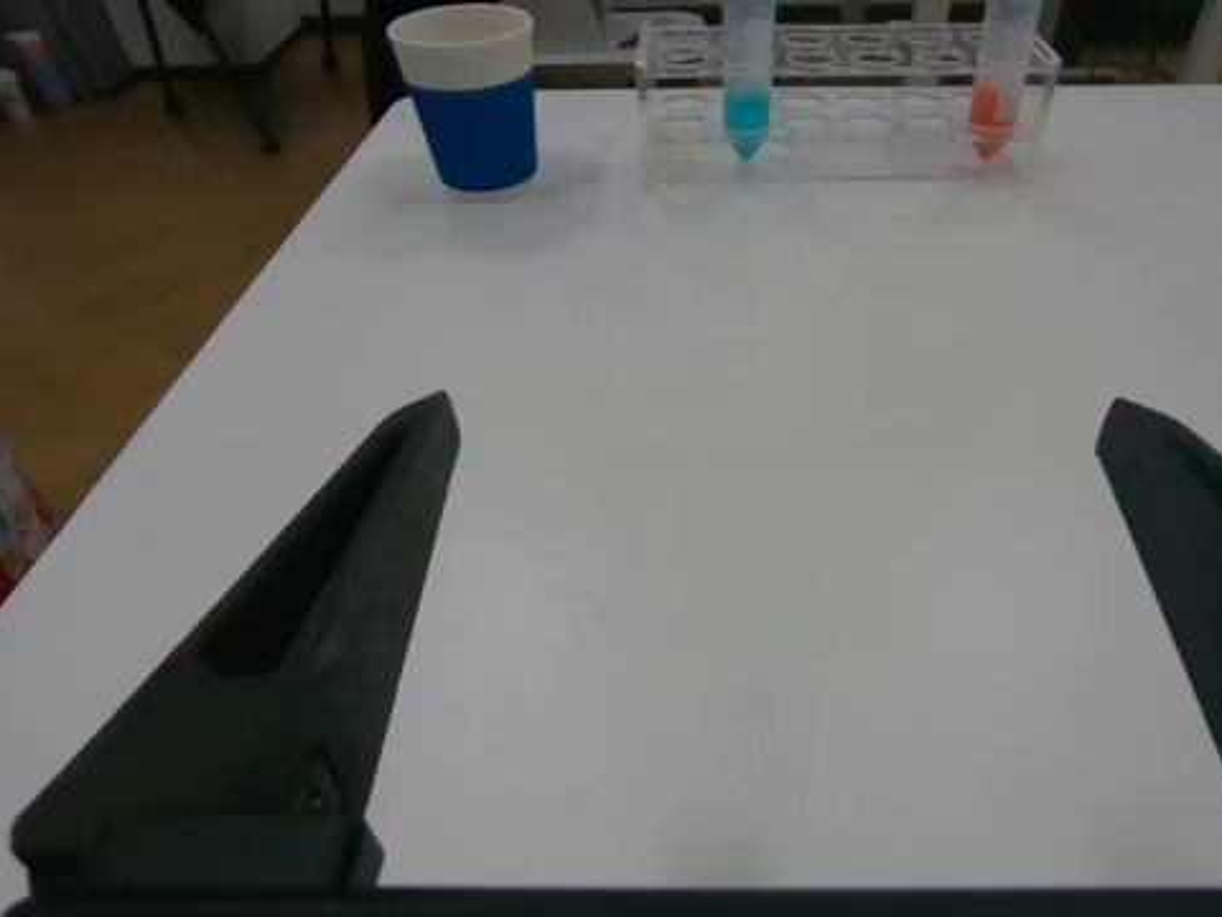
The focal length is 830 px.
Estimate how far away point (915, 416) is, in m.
0.34
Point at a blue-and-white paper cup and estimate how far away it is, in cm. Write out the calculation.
Pixel: (464, 49)
Edge pixels: (416, 102), (533, 97)
Apparent size = sqrt((533 - 416)**2 + (102 - 97)**2) = 117 px
True size ~ 6.2 cm
Distance = focal length * true size / apparent size = 830 * 6.2 / 117 = 44.0 cm
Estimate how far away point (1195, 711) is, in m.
0.24
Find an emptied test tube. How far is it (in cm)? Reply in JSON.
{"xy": [747, 67], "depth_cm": 45.4}
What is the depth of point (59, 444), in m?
1.42
